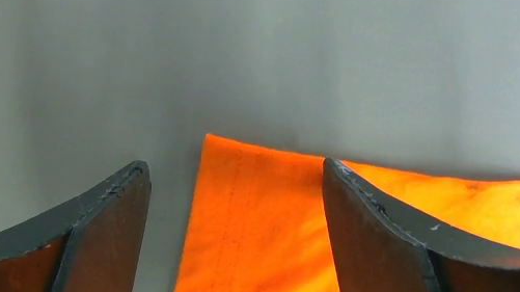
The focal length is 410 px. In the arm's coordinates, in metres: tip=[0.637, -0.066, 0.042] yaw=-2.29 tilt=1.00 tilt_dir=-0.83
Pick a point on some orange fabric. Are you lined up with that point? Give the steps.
Orange fabric: at (256, 274)
Spot straight below the gripper: (231, 170)
Offset right in the image ~ 0.010 m
Offset up in the image ~ -0.040 m
Image right, in the arm's axes = (cos(yaw), sin(yaw)) = (cos(-2.29), sin(-2.29)) = (-0.659, -0.752)
Image up, in the arm's axes = (-sin(yaw), cos(yaw)) = (0.752, -0.659)
Move = offset right * image right + offset up * image up = 0.010 * (-0.659, -0.752) + (-0.040) * (0.752, -0.659) = (-0.037, 0.019) m
Goal = tip + move = (0.637, -0.066) + (-0.037, 0.019) = (0.600, -0.047) m
Distance to move = sqrt((-0.037)**2 + 0.019**2) = 0.042 m
Lined up (within 0.02 m)? 0.042 >= 0.02, so no
